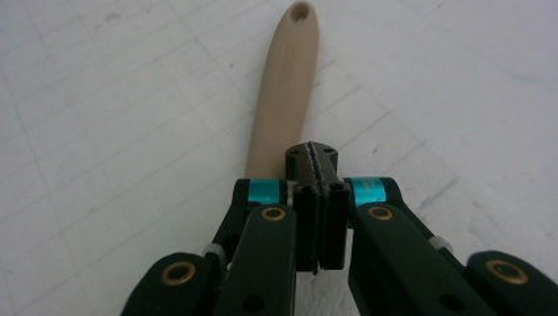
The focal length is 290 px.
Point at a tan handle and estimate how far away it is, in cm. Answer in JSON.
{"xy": [287, 77], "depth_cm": 12.8}
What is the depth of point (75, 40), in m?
0.160
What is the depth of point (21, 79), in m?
0.150
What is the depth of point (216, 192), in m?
0.119
